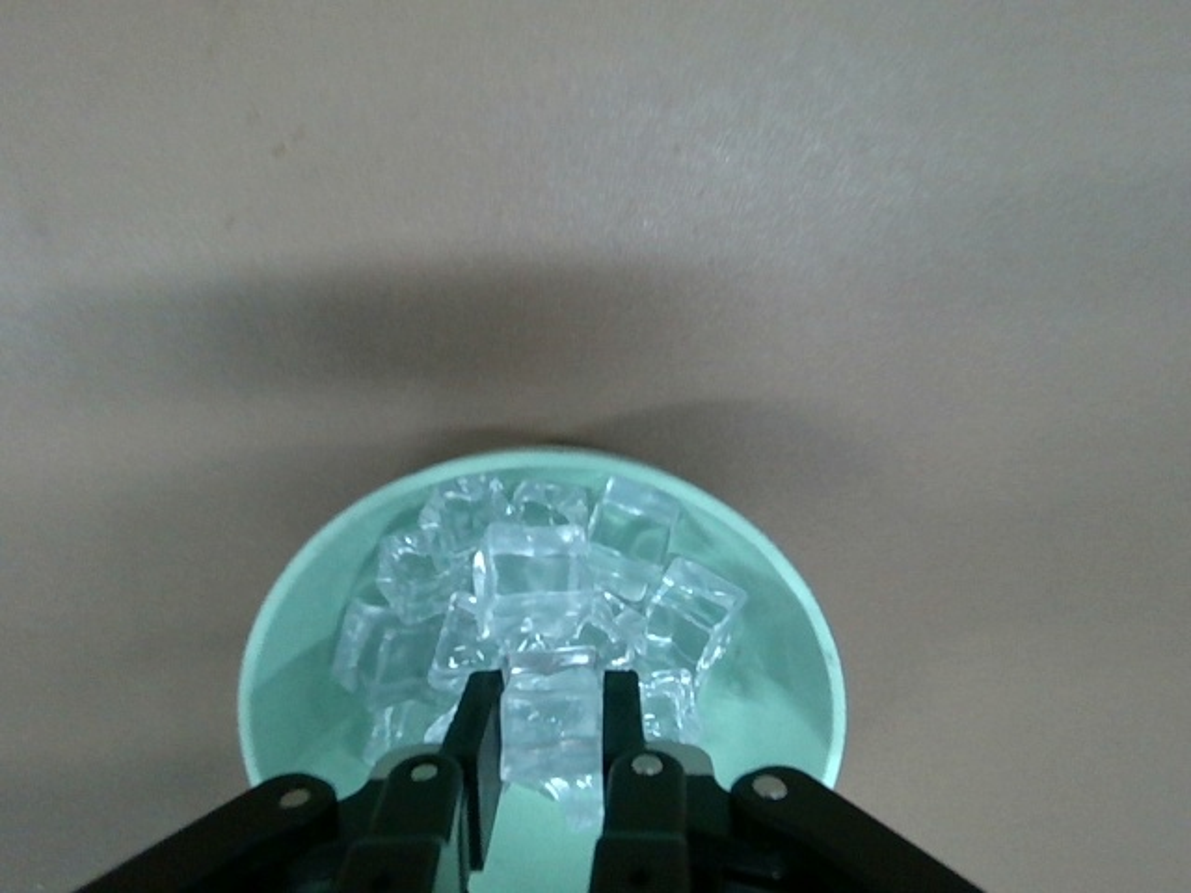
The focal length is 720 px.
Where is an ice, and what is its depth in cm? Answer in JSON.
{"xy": [635, 516], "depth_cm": 17.7}
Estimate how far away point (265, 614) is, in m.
0.152
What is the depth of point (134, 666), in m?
0.215
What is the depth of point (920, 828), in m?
0.236
